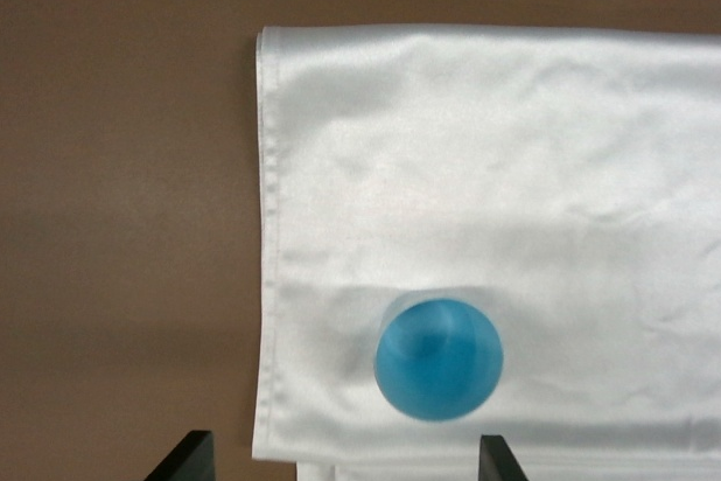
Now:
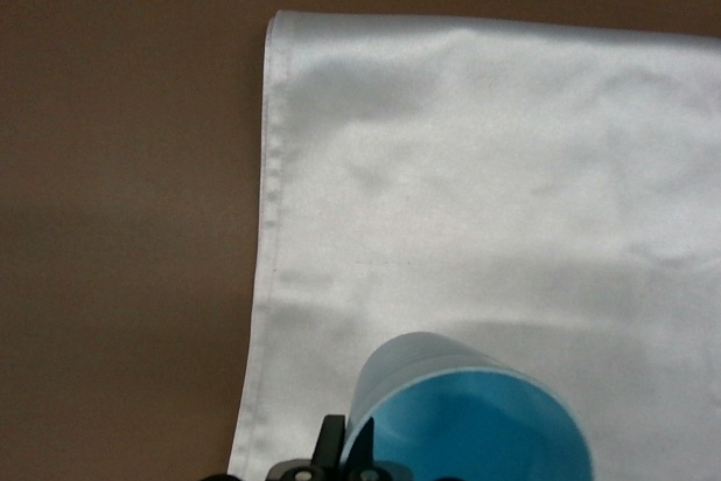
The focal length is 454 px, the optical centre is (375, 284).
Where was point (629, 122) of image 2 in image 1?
[562, 104]
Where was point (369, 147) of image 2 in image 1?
[349, 140]
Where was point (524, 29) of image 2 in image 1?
[471, 32]
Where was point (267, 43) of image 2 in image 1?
[258, 59]
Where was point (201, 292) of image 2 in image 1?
[216, 275]
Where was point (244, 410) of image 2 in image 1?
[263, 371]
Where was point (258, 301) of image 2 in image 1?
[266, 278]
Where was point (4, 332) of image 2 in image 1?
[45, 324]
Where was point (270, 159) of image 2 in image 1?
[267, 157]
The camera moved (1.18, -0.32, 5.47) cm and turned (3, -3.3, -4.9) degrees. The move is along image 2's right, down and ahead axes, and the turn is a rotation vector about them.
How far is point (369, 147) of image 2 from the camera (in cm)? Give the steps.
Same point in image 1: (349, 140)
Lens distortion: small
With the camera's turn undone = (349, 140) rotated by (-3, 3.3, 4.9) degrees = (387, 165)
Shift in x = 387 - 369 = 18 px
Pixels from centre = 387 - 375 = 12 px
Depth = (focal length * move right - pixels from centre * move ahead) / shift = (454 * 1.18 - 12 * 5.47) / 18 = (535.72 - 65.64) / 18 = 470.08 / 18 = 26.1 cm
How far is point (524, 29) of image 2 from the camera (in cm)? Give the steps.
Same point in image 1: (471, 32)
Lens distortion: small
With the camera's turn undone = (471, 32) rotated by (-3, 3.3, 4.9) degrees = (516, 69)
Shift in y = 69 - 29 = 40 px
Pixels from centre = 69 - 284 = -215 px
Depth = (focal length * move down - pixels from centre * move ahead) / shift = (454 * (-0.32) - (-215) * 5.47) / 40 = (-145.28 - (-1176.05)) / 40 = 1030.77 / 40 = 25.8 cm
